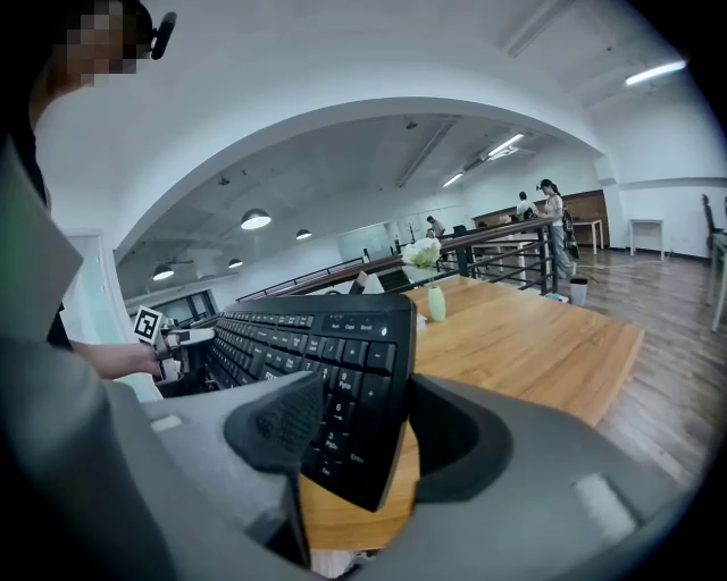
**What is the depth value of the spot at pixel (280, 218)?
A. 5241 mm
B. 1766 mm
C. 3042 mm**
A

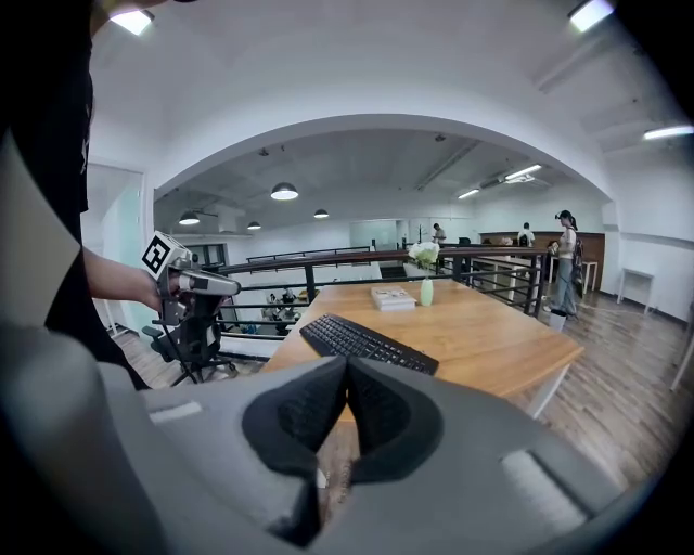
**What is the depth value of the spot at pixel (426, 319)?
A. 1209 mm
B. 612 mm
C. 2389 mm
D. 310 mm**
B

